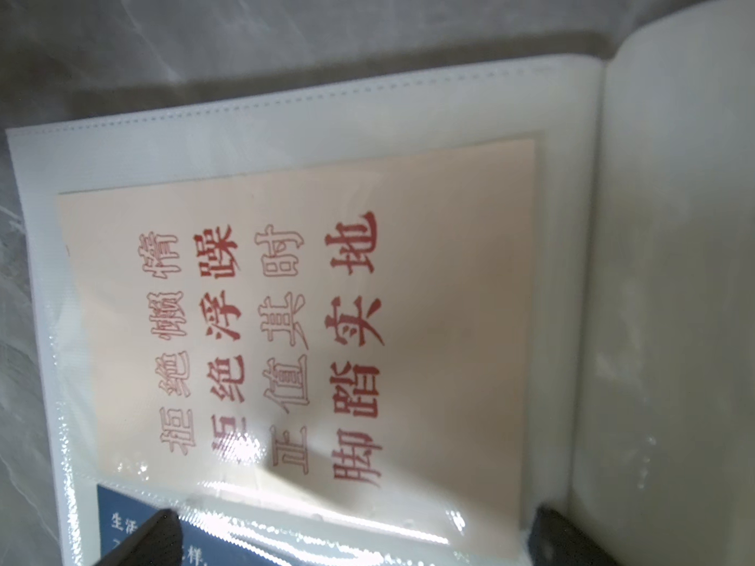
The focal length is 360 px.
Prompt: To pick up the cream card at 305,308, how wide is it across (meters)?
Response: 0.087 m

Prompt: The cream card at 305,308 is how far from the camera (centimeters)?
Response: 9.2 cm

